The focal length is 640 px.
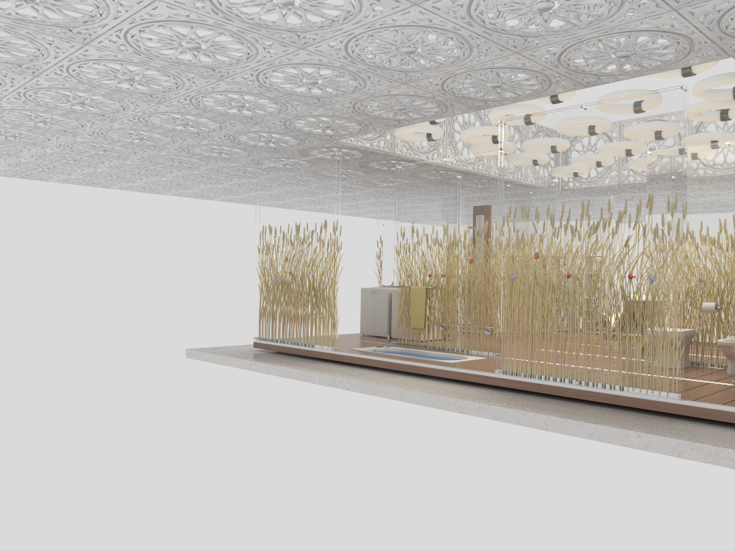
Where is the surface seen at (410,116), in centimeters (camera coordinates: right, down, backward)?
(48, -180, -719)

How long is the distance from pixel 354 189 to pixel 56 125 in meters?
6.45

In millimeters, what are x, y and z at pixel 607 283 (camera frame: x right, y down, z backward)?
(2146, 74, -5690)

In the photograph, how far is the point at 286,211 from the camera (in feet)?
29.7

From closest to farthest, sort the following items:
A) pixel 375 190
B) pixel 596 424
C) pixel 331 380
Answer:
pixel 596 424 < pixel 331 380 < pixel 375 190

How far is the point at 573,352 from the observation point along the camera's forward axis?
5.91 m

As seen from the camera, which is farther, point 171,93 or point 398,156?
point 398,156

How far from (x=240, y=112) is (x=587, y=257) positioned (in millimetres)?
4030

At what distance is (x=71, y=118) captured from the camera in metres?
7.54

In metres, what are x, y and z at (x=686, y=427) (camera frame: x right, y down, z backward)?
(2.50, 1.19, -4.98)

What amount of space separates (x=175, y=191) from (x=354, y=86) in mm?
8975

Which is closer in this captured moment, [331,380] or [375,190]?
[331,380]

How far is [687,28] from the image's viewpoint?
180 inches

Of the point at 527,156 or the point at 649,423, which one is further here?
the point at 527,156

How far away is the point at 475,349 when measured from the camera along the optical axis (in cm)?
821

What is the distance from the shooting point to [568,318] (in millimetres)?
5956

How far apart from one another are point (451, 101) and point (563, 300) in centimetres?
232

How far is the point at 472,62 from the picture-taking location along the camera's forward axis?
5.35 m

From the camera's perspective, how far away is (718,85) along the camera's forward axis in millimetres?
6504

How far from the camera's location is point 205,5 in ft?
14.2

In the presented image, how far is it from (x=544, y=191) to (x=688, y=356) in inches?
121

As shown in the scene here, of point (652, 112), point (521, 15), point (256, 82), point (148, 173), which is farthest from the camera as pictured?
point (148, 173)

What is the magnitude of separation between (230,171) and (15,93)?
190 inches
